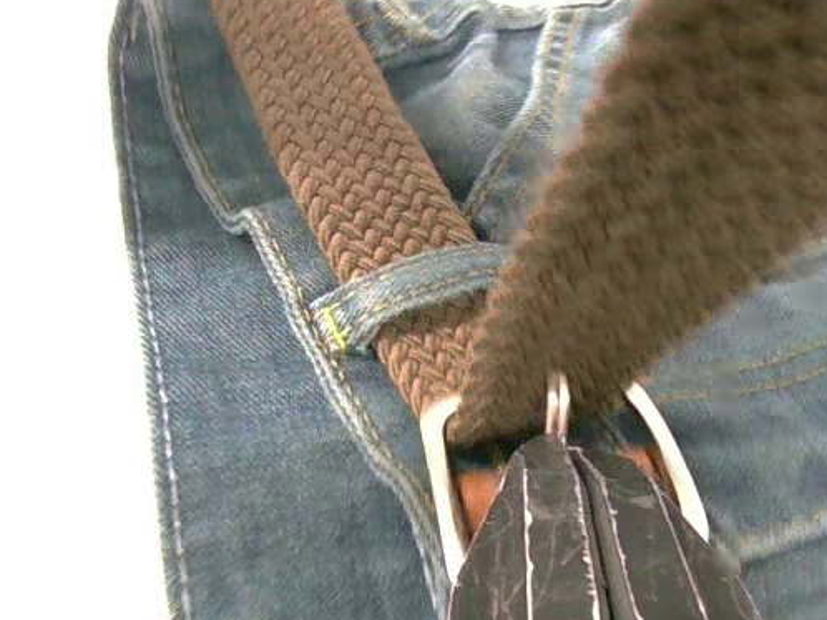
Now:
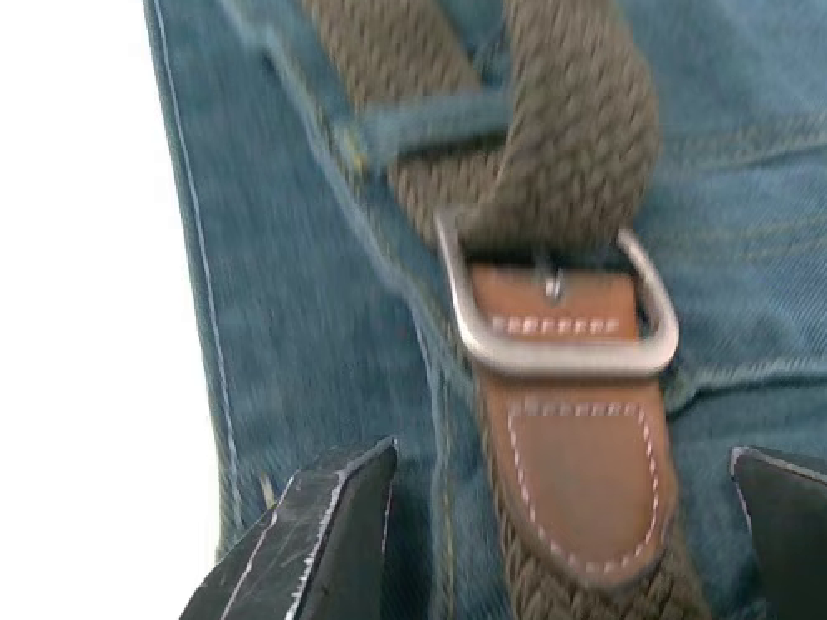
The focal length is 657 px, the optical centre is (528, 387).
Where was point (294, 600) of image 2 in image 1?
on the gripper
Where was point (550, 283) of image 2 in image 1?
moved
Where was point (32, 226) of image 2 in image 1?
out of view
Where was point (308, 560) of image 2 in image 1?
on the gripper
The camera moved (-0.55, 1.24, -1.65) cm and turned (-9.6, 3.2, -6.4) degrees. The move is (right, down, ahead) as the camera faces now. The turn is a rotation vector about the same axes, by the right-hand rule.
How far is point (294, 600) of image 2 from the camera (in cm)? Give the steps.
In image 1: it moves with the camera, so can't triangulate
Depth: about 6.2 cm
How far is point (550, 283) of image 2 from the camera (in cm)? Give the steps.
In image 1: it moved, so can't triangulate
Depth: about 11.6 cm
